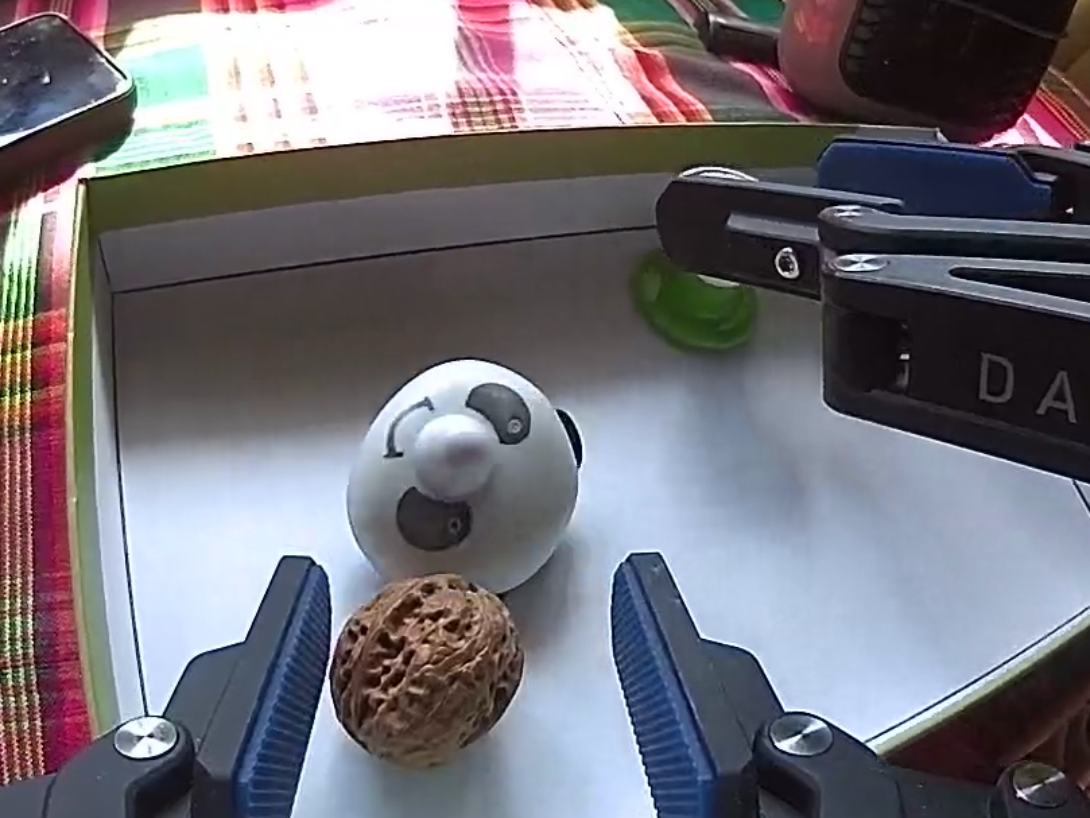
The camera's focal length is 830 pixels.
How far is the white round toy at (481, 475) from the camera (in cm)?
14.5
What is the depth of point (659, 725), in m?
0.09
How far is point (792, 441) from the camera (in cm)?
18.2
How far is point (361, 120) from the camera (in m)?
0.23
